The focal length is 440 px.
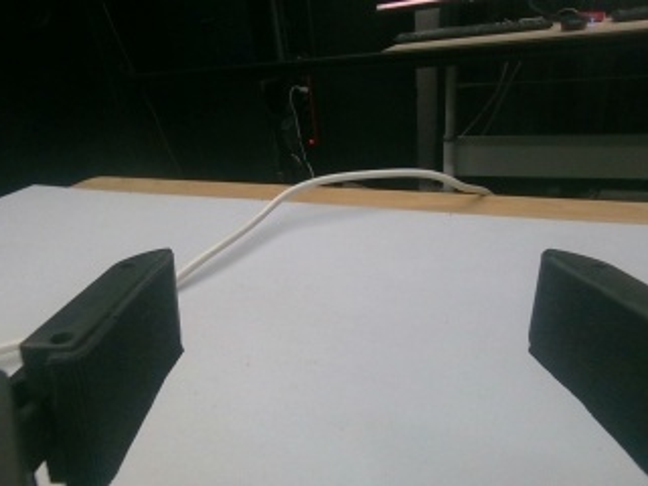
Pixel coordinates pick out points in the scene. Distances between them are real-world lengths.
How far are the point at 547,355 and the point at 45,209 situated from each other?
0.595 metres

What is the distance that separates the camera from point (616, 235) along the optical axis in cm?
34.2

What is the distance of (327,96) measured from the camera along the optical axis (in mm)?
2030

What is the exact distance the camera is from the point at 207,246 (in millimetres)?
393

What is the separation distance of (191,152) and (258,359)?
1582mm

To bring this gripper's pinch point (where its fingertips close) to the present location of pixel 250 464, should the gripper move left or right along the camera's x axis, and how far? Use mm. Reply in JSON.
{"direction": "left", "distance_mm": 36}

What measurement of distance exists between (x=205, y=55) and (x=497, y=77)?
3.818ft

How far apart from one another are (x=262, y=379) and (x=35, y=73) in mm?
1227

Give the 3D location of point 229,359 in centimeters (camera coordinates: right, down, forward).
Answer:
(-5.5, 6.8, 25.3)

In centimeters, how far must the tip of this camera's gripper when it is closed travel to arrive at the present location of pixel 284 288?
20.9

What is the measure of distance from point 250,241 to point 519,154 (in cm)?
149.9

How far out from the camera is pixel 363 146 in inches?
80.75

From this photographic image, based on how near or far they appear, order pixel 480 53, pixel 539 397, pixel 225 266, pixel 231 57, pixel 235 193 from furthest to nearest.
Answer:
pixel 231 57
pixel 480 53
pixel 235 193
pixel 225 266
pixel 539 397

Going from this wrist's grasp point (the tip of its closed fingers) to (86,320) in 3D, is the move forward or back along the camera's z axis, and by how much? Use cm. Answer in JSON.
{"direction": "back", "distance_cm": 4.7}

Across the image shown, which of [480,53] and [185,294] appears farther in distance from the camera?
[480,53]

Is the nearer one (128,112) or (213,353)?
(213,353)

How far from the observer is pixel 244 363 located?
0.816 ft

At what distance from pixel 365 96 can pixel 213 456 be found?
1.922m

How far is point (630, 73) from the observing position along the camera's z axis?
164.2cm

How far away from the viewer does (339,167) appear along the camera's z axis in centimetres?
214.2

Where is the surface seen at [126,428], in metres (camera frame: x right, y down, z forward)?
(-0.034, 0.031, 0.073)

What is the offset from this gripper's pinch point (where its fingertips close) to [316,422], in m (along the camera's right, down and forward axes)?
(-0.007, 0.078, 0.095)

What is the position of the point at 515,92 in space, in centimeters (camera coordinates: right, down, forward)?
(77.8, -61.6, 182.3)

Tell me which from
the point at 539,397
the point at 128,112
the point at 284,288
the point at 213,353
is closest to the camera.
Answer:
the point at 539,397

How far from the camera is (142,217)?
1.565 feet

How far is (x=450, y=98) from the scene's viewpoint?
5.134 feet

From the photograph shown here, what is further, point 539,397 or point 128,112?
point 128,112
